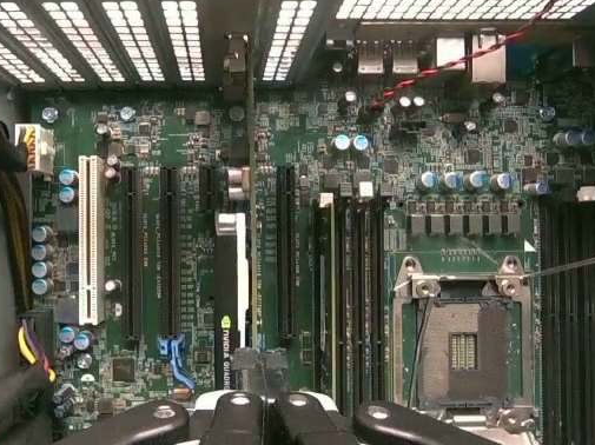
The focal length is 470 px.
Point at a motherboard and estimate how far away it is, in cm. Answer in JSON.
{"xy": [404, 251], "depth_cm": 25.0}
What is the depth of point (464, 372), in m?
0.25
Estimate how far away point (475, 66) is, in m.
0.22
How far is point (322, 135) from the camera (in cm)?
25.1
